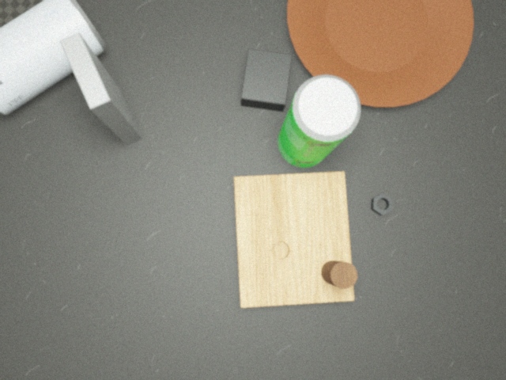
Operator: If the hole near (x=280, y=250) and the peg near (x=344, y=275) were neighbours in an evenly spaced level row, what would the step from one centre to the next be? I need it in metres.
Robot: 0.056 m.
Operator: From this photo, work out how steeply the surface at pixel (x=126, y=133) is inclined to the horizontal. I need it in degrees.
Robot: 90°.
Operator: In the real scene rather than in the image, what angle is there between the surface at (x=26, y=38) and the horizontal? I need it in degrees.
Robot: 5°.
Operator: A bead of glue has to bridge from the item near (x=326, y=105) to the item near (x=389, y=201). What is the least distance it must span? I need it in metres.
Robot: 0.064 m.
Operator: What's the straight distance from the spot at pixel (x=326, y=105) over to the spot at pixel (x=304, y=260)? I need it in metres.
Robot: 0.169 m.
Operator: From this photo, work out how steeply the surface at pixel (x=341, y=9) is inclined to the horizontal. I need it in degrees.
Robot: 0°.
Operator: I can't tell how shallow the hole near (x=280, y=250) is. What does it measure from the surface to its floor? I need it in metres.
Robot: 0.011 m.
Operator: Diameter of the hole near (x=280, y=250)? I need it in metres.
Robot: 0.018 m.
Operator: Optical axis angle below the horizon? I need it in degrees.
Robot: 83°.
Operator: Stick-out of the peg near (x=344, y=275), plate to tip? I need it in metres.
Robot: 0.049 m.
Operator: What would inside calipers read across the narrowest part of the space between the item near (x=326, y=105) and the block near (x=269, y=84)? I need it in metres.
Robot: 0.012 m.
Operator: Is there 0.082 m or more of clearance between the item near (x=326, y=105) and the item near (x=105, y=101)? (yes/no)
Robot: Yes.
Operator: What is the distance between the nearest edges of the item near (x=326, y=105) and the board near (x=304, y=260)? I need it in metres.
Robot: 0.007 m.
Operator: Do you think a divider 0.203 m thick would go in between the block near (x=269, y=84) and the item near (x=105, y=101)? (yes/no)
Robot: No.
